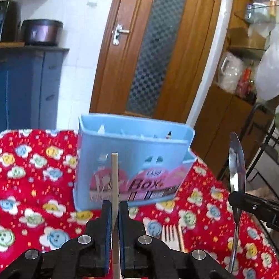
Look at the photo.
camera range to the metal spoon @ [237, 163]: 196 millimeters.
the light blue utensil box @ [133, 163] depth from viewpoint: 221 millimeters.
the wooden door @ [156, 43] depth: 1234 millimeters.
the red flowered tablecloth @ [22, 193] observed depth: 228 millimeters.
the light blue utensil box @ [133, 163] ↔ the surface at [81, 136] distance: 75 millimeters.
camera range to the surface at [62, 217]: 219 millimeters.
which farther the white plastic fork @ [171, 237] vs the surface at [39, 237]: The white plastic fork @ [171, 237].
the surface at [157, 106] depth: 1481 millimeters.
